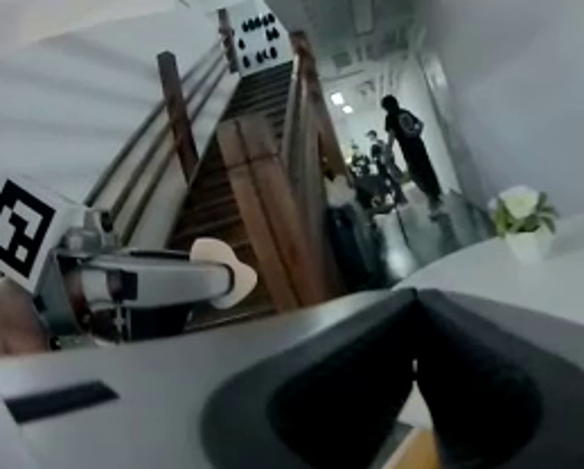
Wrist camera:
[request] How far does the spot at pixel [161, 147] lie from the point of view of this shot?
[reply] 3.10 m
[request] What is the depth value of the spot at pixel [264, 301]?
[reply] 2.12 m
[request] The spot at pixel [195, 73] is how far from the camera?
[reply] 3.90 m
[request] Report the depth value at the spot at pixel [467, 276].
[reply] 0.65 m
